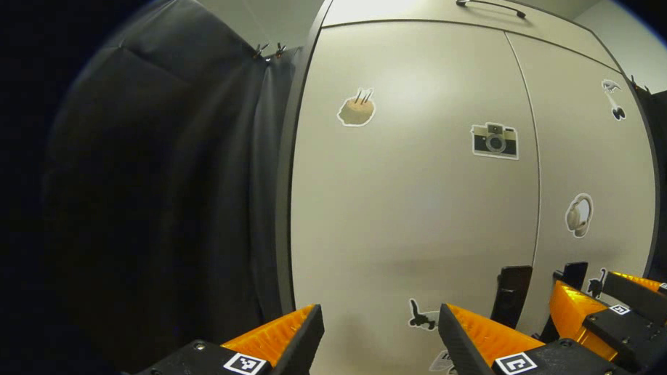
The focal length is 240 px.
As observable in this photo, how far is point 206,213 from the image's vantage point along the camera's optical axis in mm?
690

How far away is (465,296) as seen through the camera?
177 millimetres

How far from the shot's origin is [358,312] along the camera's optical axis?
0.21 meters

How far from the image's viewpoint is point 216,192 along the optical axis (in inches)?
28.46

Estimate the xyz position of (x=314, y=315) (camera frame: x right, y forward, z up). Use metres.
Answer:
(-0.016, 0.128, -0.091)

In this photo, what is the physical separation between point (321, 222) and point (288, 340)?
0.14 meters

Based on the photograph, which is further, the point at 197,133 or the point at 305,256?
the point at 197,133

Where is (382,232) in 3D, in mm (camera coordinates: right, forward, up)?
(45, 207, -47)

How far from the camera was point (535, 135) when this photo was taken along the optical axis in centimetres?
16.7

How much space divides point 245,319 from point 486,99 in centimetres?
99.6

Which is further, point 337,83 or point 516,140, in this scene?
point 337,83

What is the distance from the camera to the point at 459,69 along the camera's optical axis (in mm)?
200

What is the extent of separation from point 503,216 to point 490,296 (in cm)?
9.5

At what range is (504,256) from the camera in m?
0.17

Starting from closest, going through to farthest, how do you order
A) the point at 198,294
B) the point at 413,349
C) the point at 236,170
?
1. the point at 413,349
2. the point at 198,294
3. the point at 236,170

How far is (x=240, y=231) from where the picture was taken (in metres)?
0.78

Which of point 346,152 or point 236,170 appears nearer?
point 346,152

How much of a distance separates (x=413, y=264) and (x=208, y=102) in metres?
0.83

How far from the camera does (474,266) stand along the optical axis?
17.7 cm

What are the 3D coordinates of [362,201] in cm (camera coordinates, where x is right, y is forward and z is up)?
(2.7, 21.5, -1.5)

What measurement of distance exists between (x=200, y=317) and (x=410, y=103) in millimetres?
893

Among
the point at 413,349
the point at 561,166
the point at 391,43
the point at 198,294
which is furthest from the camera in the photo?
the point at 198,294

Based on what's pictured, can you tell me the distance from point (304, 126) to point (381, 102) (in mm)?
84
